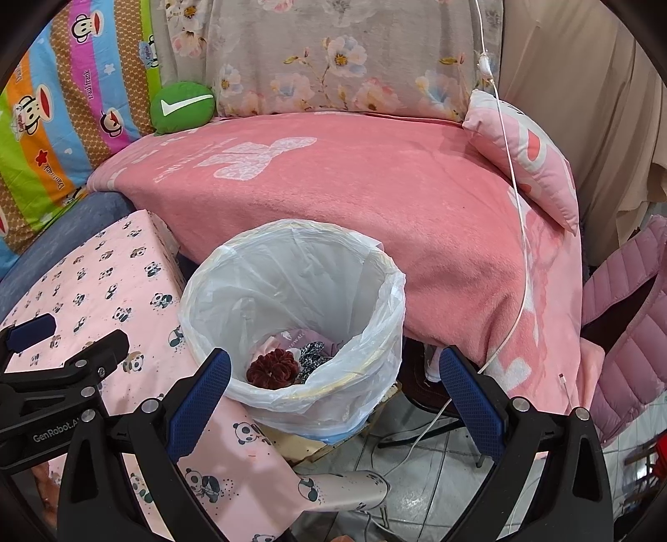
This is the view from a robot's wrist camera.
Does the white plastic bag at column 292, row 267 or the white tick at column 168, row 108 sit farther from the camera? the white tick
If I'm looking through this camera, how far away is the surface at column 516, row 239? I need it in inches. 11.9in
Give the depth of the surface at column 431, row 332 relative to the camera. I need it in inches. 13.6in
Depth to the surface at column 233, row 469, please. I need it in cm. 15.2cm
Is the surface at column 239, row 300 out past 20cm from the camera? yes
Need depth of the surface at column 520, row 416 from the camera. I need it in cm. 5.7cm
